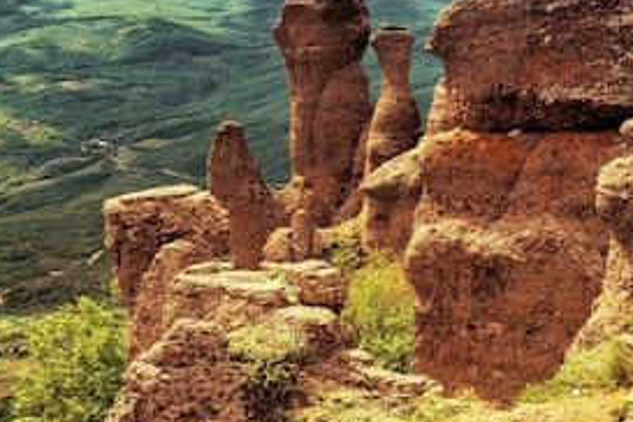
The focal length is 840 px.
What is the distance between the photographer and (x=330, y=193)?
61617 mm

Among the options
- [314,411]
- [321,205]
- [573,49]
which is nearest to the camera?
[314,411]

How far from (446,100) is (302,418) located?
17927 mm

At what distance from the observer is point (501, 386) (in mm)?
28675

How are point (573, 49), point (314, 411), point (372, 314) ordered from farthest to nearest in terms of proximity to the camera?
point (372, 314), point (573, 49), point (314, 411)

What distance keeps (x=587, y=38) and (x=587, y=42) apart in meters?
0.15

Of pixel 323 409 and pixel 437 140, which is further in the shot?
pixel 437 140

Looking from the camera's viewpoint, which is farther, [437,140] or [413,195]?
[413,195]

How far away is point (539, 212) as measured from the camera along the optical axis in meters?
28.5

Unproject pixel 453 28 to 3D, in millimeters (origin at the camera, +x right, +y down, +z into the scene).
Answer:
(4733, -6419, 30666)

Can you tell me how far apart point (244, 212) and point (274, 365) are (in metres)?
39.3

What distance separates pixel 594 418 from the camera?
607 inches

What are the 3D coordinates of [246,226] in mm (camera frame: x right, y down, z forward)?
(-4750, 1021, 56622)

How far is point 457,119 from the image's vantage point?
31.4m

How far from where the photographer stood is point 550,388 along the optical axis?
60.8 ft

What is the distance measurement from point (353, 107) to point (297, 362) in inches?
1761

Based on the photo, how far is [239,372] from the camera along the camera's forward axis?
58.0 feet

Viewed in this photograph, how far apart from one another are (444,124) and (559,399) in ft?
54.1

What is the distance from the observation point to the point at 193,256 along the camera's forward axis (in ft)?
100

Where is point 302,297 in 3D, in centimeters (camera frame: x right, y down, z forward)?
(-38, 216, 2104)

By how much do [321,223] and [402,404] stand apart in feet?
141

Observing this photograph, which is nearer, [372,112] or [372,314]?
[372,314]

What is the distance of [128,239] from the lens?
106 feet
